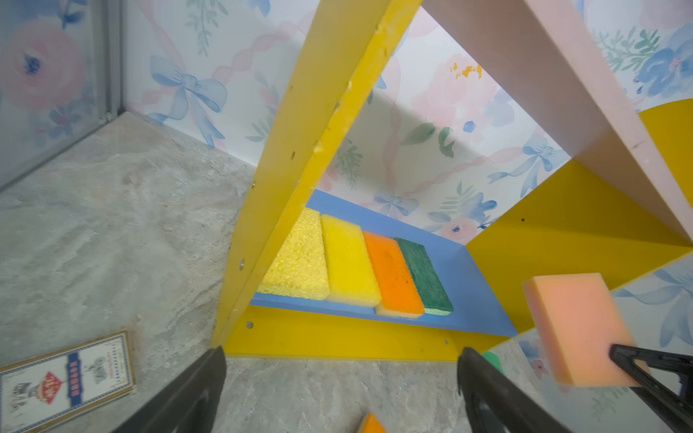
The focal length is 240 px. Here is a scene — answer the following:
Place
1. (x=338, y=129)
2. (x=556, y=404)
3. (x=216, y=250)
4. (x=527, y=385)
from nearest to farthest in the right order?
(x=338, y=129), (x=216, y=250), (x=527, y=385), (x=556, y=404)

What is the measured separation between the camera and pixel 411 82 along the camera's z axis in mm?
529

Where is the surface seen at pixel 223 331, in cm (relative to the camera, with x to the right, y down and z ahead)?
(-12.7, 11.0, 26.3)

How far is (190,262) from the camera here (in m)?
0.36

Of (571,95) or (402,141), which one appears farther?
(402,141)

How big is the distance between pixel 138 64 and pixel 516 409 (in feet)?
2.28

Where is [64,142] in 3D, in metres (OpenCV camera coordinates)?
(-0.498, -0.136, 0.436)

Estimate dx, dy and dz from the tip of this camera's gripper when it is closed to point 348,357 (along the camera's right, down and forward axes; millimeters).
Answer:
(13, 151, 295)

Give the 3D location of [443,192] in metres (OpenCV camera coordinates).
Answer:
(0.305, -0.084, 0.717)

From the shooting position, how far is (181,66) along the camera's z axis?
1.586ft

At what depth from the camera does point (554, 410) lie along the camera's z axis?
622 mm

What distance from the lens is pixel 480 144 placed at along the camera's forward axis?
629 millimetres

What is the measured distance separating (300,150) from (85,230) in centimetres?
35.5

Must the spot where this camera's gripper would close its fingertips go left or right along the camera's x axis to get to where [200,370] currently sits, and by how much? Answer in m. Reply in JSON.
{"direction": "left", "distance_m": 0.045}

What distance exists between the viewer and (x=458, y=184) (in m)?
0.71

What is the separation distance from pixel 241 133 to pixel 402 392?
0.60 meters

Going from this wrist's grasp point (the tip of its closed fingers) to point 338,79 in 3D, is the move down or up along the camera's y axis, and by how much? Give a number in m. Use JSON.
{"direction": "up", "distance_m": 0.122}

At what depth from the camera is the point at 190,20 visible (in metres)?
0.44

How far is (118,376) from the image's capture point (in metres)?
0.24

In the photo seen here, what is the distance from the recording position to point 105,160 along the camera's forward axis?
400mm

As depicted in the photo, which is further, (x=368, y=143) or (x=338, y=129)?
(x=368, y=143)

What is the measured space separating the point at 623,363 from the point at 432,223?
0.58 meters

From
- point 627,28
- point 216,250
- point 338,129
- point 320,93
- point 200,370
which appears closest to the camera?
point 200,370

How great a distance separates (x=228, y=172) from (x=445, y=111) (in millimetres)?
518

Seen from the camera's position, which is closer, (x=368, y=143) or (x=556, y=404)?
(x=368, y=143)

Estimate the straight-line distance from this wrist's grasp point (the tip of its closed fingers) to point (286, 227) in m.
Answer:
0.10

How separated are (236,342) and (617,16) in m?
0.87
